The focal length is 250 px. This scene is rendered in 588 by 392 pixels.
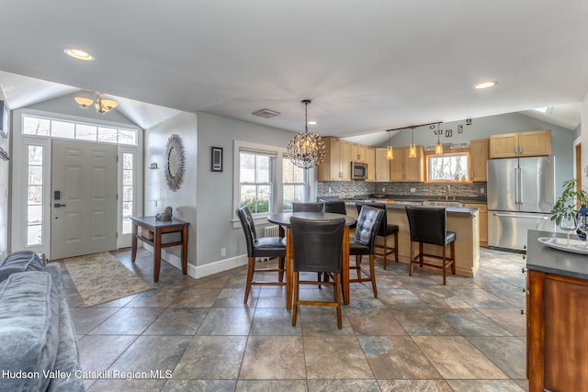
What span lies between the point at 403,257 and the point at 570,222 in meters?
2.58

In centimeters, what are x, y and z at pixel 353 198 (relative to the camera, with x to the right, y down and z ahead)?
(150, 7, 644)

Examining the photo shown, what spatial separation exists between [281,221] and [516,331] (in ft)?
7.47

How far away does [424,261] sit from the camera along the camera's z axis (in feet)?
12.9

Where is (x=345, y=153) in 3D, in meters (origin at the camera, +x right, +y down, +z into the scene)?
(1.14, -0.93, 5.60)

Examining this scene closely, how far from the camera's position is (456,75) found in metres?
2.35

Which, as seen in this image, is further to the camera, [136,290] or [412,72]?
[136,290]

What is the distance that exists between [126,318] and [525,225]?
6.15m

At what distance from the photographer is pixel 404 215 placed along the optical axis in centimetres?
407

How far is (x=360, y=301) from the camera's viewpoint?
2.76 m

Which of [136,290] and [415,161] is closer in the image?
[136,290]

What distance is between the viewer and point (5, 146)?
130 inches

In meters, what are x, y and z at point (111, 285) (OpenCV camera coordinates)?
(-2.27, 1.12, 3.16)

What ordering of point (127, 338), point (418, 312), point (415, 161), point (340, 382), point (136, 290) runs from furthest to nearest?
point (415, 161), point (136, 290), point (418, 312), point (127, 338), point (340, 382)

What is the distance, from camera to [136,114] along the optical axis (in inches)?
180

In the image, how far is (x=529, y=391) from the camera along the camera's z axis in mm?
1400

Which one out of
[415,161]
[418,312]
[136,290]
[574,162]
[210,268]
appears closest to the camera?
[418,312]

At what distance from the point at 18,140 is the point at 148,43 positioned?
3690 mm

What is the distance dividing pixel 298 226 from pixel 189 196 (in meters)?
2.04

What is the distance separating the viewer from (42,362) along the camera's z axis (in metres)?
0.68

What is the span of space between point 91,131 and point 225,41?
4191 millimetres

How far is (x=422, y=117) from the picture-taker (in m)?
3.80

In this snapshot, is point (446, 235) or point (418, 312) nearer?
point (418, 312)
